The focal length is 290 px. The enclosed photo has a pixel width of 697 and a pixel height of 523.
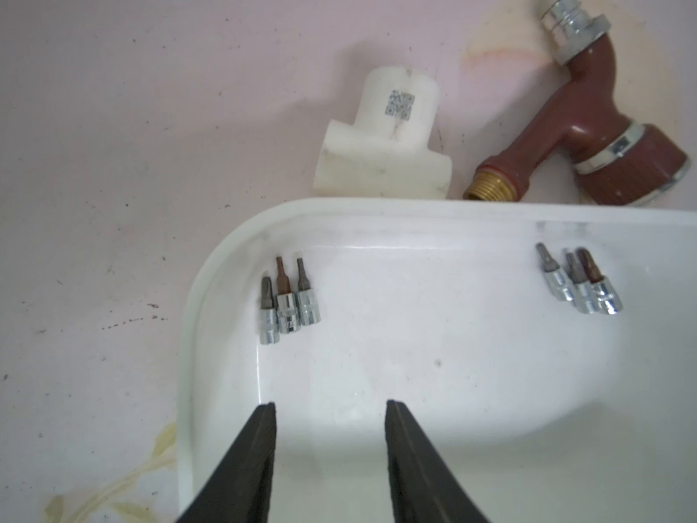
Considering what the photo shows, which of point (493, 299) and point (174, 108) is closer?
point (174, 108)

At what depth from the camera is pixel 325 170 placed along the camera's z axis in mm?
132

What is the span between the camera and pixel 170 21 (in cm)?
14.5

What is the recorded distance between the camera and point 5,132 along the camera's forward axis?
0.138 metres

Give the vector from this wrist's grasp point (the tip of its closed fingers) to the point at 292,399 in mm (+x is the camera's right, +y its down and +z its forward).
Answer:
(-26, 25, 72)

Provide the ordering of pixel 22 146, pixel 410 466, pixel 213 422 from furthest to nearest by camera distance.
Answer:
pixel 22 146
pixel 213 422
pixel 410 466

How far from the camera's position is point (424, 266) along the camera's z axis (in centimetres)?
17.2

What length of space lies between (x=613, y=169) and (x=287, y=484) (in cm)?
23.4

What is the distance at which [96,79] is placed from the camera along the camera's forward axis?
0.143 metres

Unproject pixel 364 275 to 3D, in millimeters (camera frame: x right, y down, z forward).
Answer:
(8, 7, 167)

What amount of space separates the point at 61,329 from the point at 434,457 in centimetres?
19.3

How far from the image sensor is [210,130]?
152mm

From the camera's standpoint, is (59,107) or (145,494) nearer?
(59,107)

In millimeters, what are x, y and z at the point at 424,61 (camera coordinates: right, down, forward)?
(42, -105, 166)

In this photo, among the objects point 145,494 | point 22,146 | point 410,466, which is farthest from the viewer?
point 145,494

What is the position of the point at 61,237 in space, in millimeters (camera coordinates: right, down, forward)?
(-153, -12, 146)

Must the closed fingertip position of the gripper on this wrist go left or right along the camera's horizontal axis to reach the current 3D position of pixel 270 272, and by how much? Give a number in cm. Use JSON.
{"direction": "left", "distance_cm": 3.7}

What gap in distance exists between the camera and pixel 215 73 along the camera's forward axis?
0.494 feet

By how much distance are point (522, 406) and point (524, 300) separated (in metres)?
0.062

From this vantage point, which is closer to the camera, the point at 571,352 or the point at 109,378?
the point at 109,378

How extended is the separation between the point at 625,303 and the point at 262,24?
0.260m

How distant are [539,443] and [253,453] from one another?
0.642ft

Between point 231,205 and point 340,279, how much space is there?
0.071 metres

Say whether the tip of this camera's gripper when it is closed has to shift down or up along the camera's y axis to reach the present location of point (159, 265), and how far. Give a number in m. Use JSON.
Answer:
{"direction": "up", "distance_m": 0.046}

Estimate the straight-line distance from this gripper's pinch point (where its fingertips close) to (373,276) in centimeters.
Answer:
8.5

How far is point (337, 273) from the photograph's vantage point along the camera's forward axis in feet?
0.541

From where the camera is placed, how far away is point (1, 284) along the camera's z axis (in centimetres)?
14.4
